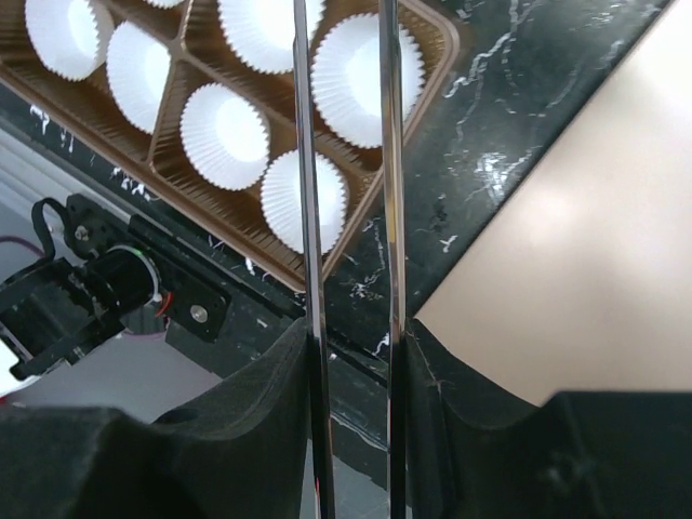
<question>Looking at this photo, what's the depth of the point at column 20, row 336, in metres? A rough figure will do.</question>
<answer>0.35 m</answer>
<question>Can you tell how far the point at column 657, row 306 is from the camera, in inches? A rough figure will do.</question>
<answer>12 in</answer>
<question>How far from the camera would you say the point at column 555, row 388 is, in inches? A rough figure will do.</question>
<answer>14 in</answer>
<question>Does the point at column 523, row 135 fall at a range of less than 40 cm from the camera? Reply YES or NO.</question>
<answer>YES</answer>
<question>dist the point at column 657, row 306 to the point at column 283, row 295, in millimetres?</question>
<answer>294 mm</answer>
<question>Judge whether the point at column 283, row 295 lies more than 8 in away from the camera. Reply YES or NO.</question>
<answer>YES</answer>
